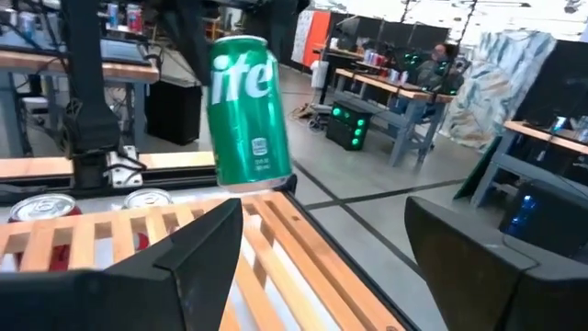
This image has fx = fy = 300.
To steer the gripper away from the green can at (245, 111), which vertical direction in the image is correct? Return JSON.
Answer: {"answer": "down"}
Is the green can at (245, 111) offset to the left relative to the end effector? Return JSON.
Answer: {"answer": true}
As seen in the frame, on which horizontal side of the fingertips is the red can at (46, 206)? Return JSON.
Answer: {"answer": "left"}
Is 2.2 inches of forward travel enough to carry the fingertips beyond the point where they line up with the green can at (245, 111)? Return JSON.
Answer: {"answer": false}
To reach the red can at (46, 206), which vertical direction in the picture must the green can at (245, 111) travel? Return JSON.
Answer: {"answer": "down"}
